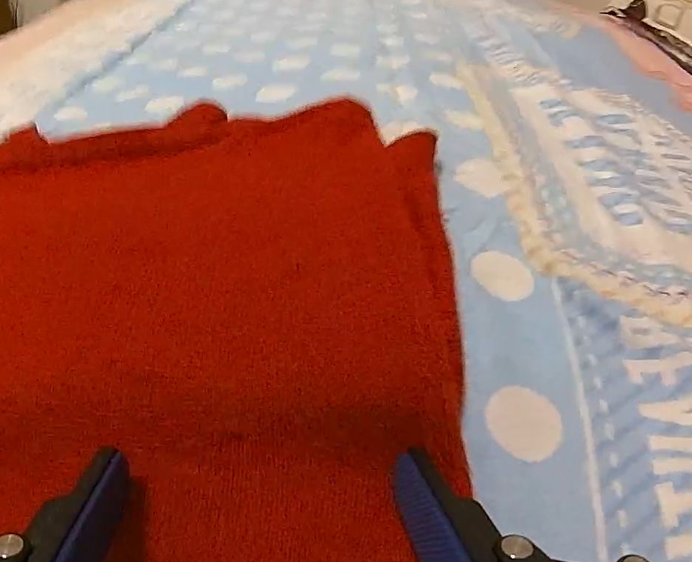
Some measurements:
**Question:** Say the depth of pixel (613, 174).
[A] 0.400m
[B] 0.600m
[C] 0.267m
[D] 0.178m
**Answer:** [C]

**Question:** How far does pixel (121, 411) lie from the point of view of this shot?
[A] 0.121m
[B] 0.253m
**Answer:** [A]

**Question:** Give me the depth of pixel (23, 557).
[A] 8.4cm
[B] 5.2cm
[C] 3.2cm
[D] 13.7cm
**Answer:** [B]

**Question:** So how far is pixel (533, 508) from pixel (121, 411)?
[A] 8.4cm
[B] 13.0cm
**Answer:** [B]

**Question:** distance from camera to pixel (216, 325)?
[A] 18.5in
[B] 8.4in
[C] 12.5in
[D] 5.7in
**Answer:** [D]

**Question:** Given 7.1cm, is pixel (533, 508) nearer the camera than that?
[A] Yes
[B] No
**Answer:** [B]

